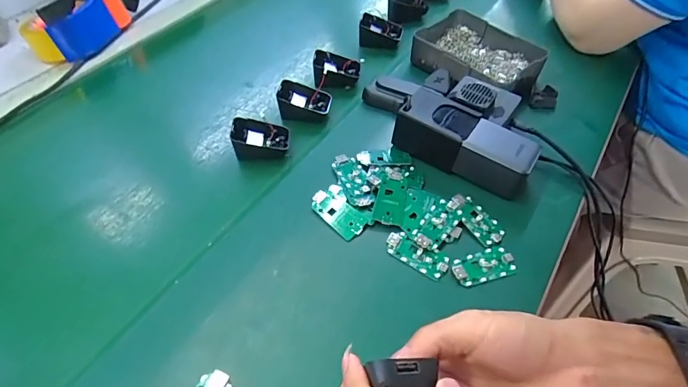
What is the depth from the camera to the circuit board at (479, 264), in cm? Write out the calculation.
Edge pixels: (453, 274), (513, 257)
Real size across the view ≈ 6.2 cm
Size in the image = √((513 - 453)² + (274 - 257)²) = 62 px
Focal length ≈ 420 px
Distance from the camera = focal length · real size / size in the image = 420 · 6.2 / 62 = 42.0 cm
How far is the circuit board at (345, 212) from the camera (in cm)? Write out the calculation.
Edge pixels: (318, 190), (362, 231)
Real size across the view ≈ 6.4 cm
Size in the image = √((362 - 318)² + (231 - 190)²) = 60 px
Distance from the camera = focal length · real size / size in the image = 420 · 6.4 / 60 = 44.8 cm
